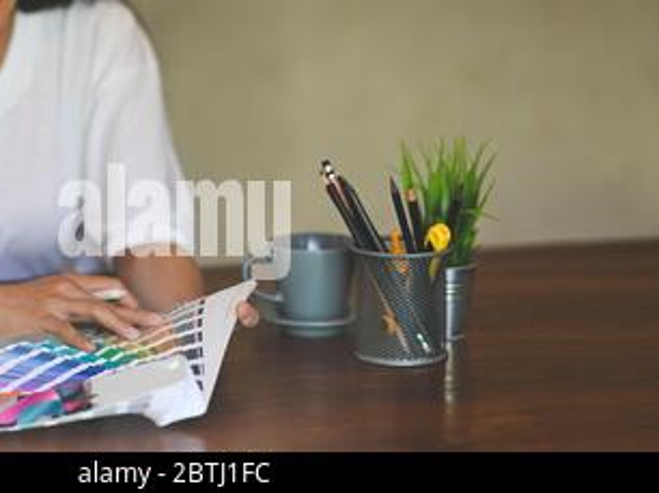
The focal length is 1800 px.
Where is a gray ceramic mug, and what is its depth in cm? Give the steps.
Pixel: (306, 283)
Opposite edges: (283, 237), (334, 332)
Apparent size = √((334 - 283)² + (332 - 237)²) = 108 px
Physical size ≈ 10.0 cm
Distance = focal length × physical size / apparent size = 1800 × 10.0 / 108 = 166.7 cm
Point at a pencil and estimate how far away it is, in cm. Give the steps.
Pixel: (343, 205)
Opposite edges: (324, 162), (365, 248)
Apparent size = √((365 - 324)² + (248 - 162)²) = 95 px
Physical size ≈ 8.6 cm
Distance = focal length × physical size / apparent size = 1800 × 8.6 / 95 = 162.9 cm
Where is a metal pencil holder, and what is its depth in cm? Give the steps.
Pixel: (401, 308)
Opposite edges: (399, 364), (401, 255)
Apparent size = √((401 - 399)² + (364 - 255)²) = 109 px
Physical size ≈ 9.7 cm
Distance = focal length × physical size / apparent size = 1800 × 9.7 / 109 = 160.2 cm
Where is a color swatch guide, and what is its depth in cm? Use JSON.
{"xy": [72, 362], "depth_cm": 152.6}
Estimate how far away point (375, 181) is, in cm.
168.4
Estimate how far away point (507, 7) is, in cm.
172.9
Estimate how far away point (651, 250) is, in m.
1.81
